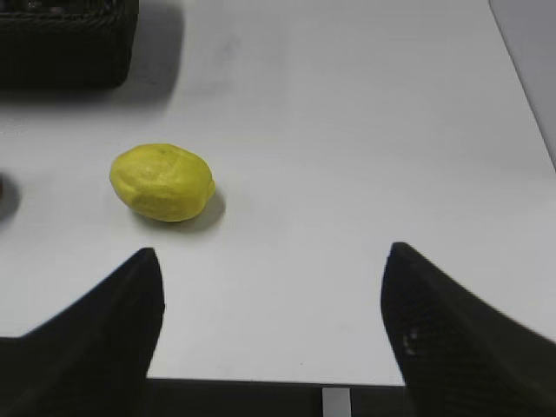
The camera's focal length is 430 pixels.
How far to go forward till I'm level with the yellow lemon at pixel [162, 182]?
Looks like 22.1 cm.
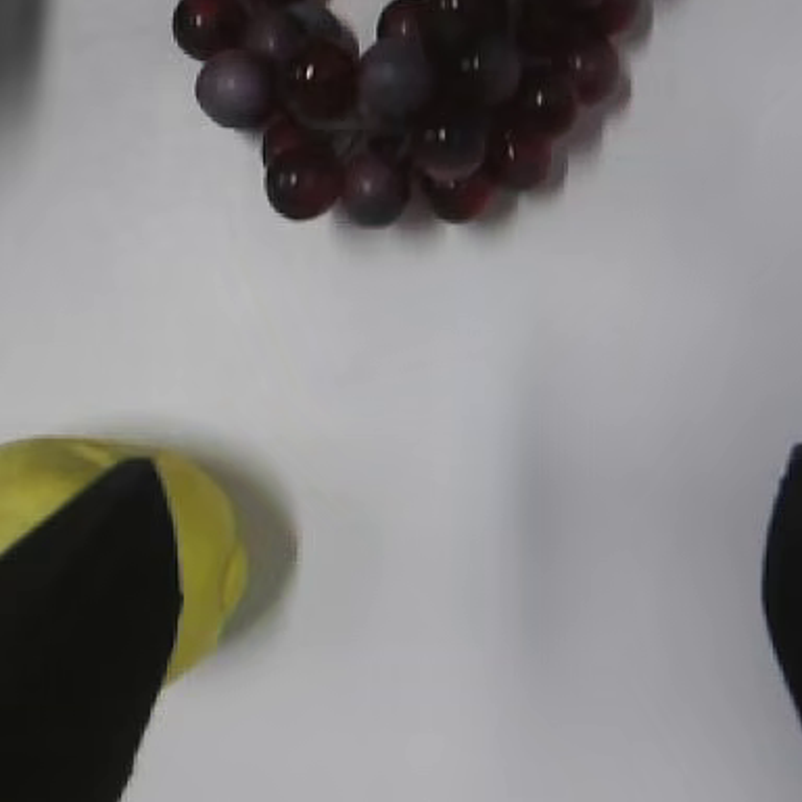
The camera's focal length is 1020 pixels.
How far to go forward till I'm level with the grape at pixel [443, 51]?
Looks like 15.3 cm.
